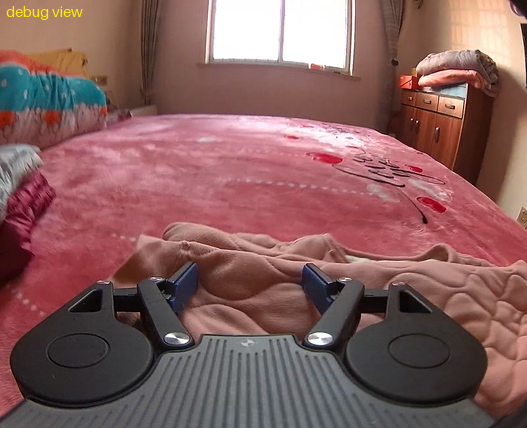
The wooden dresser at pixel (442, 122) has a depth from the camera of 1.21 metres.
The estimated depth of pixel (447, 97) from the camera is 1.10 metres.
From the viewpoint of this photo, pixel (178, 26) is 1.69 metres away.
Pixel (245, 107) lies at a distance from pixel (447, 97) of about 1.63 metres.
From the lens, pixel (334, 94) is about 1.86 metres away.
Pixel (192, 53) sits 1.82 metres from the camera.
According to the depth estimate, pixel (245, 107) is 2.02 metres from the camera.
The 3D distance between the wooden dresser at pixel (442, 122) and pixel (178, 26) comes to 2.31 metres.
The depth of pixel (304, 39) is 1.71 metres.
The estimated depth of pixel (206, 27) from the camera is 1.69 metres.
